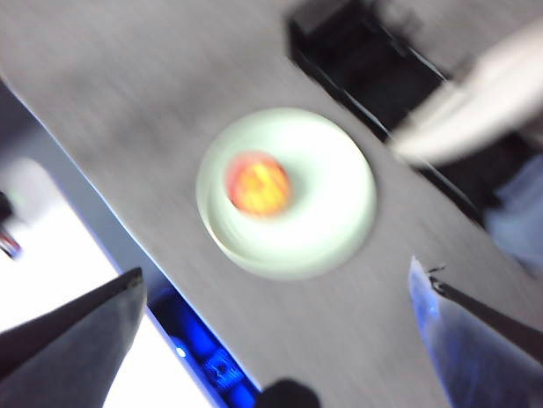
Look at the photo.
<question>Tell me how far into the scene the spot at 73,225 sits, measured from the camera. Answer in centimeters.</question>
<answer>Around 49.3 centimeters.</answer>
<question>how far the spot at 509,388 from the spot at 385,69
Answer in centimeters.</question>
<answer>Around 49.0 centimeters.</answer>
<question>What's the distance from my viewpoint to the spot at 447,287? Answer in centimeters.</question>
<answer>Around 11.6 centimeters.</answer>
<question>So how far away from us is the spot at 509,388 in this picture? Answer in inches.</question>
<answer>Around 3.4 inches.</answer>
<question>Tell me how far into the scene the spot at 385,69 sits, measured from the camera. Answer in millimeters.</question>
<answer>Around 515 millimeters.</answer>
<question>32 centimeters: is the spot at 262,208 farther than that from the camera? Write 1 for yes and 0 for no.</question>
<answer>1</answer>
